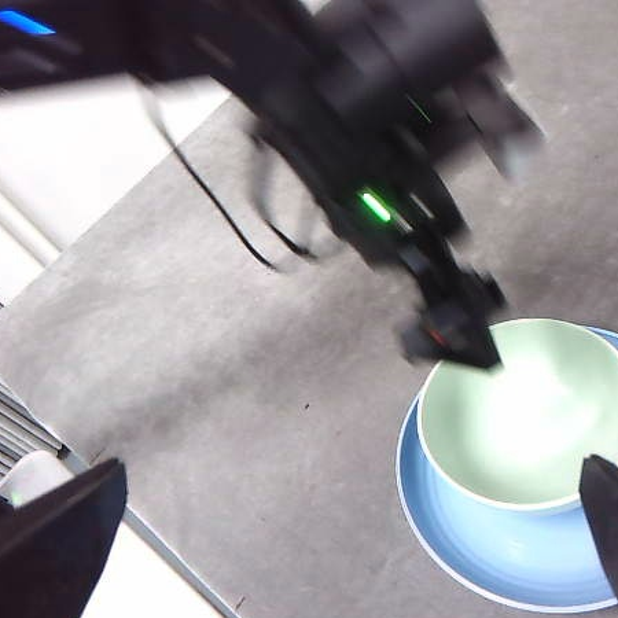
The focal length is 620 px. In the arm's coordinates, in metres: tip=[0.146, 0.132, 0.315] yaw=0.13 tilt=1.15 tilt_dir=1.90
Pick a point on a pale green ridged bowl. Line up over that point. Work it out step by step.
Pale green ridged bowl: pixel (530, 409)
Where the gripper would land: below the picture
Error right in the picture ~ 0.019 m
Error up in the picture ~ 0.196 m
Picture right, in the arm's axes = (cos(yaw), sin(yaw)) = (cos(0.13), sin(0.13)) = (0.992, 0.130)
Picture up, in the arm's axes = (-sin(yaw), cos(yaw)) = (-0.130, 0.992)
Move = error right * picture right + error up * picture up = 0.019 * (0.992, 0.130) + 0.196 * (-0.130, 0.992) = (-0.007, 0.197) m
Target = tip + move = (0.146, 0.132) + (-0.007, 0.197) = (0.139, 0.329) m
Length of the move = sqrt((-0.007)**2 + 0.197**2) = 0.197 m
Lined up before moving (within 0.02 m)? 0.197 >= 0.02, so no
